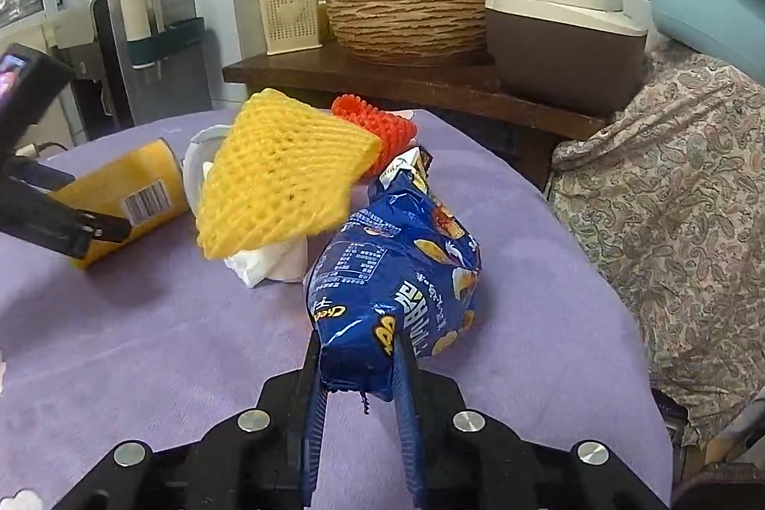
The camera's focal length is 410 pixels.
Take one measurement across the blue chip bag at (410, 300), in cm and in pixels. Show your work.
Actual span ≈ 6.1 cm
Edge pixels: (336, 233), (454, 341)
Span in the image = √((454 - 336)² + (341 - 233)²) = 160 px
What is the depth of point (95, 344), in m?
0.218
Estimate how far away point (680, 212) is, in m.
0.449
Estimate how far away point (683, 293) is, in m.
0.485
